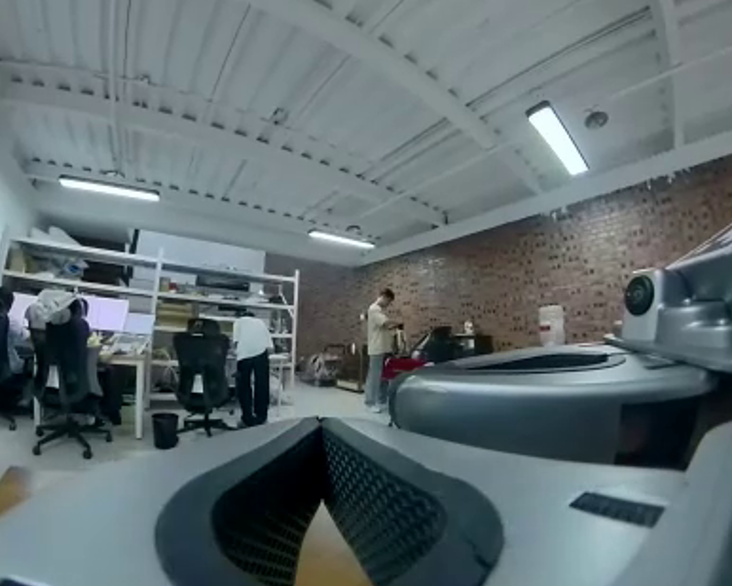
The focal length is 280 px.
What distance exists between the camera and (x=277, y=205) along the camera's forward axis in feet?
12.582

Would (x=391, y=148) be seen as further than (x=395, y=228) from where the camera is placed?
No

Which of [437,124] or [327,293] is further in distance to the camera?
[327,293]

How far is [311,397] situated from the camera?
4163 millimetres

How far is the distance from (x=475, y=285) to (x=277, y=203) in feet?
9.447

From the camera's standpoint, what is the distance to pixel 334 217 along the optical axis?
4.279 meters

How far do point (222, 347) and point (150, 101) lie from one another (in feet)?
7.251

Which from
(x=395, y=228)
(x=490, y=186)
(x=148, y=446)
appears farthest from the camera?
(x=395, y=228)

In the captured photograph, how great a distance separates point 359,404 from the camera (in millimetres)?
3907

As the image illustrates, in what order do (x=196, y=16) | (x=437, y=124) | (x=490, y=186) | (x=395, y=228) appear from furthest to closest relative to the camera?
(x=395, y=228)
(x=490, y=186)
(x=437, y=124)
(x=196, y=16)

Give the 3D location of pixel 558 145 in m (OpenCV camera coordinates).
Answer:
(1.540, -1.106, 1.887)

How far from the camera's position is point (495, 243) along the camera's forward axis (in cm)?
343.1

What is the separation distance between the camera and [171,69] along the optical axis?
1419 mm

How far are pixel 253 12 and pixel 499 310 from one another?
142.47 inches

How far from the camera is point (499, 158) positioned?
251.7 cm

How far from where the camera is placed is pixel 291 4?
1046 mm

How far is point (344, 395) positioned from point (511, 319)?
8.872 ft

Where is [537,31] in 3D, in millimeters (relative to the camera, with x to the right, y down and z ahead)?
(1183, -1634, 1297)

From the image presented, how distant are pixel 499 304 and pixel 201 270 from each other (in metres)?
3.746

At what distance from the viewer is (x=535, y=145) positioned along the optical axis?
8.121 feet

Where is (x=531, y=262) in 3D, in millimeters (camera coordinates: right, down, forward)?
(1891, -314, 3072)

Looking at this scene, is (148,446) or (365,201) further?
(365,201)

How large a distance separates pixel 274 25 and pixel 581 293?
3.503m
